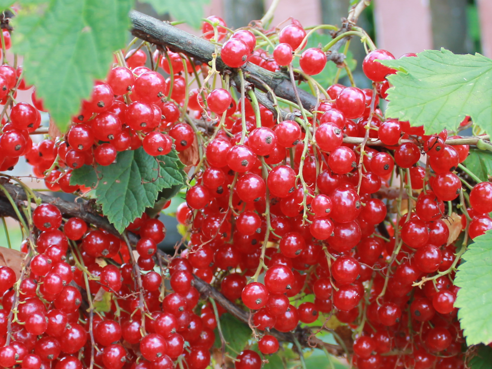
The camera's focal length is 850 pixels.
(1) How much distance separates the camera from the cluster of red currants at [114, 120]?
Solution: 27.5 cm
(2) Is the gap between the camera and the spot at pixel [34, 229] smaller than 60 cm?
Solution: Yes
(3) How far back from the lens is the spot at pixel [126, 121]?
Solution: 27.9 cm
